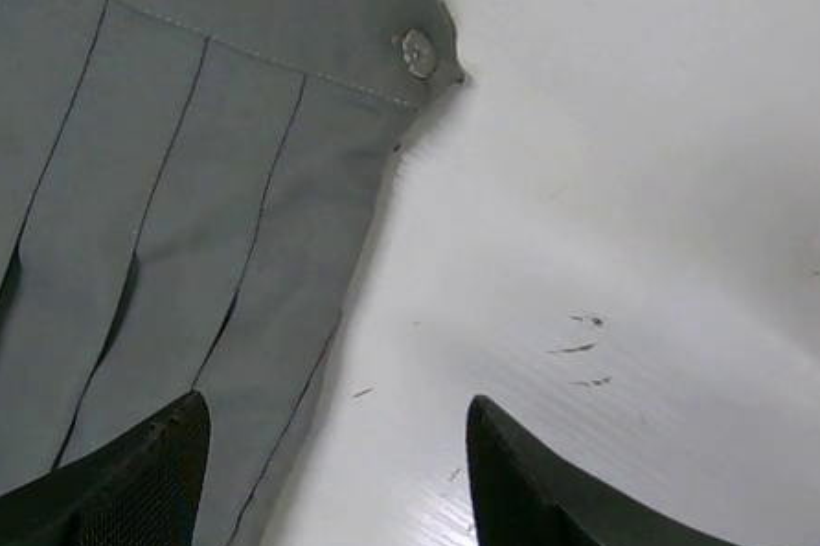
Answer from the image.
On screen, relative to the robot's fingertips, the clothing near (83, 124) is higher.
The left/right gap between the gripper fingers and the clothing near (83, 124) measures 4 inches left.
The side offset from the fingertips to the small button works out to 1 inch right.
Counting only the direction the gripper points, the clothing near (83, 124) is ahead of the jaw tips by 5 inches.
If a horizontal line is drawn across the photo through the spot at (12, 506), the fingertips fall above it.
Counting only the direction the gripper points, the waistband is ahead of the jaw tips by 6 inches.
